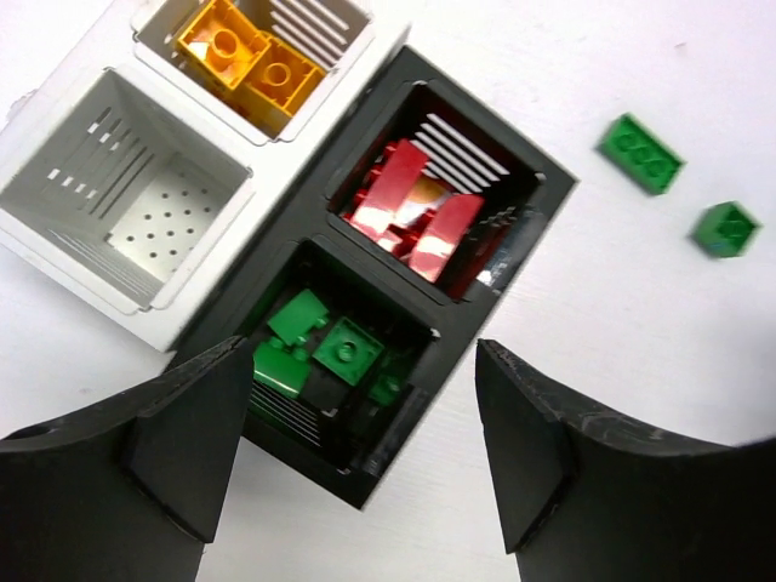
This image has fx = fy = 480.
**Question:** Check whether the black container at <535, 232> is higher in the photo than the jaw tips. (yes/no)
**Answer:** yes

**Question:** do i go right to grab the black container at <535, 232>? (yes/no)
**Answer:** yes

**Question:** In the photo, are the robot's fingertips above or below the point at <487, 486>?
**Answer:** above

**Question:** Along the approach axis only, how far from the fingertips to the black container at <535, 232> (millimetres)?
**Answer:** 87

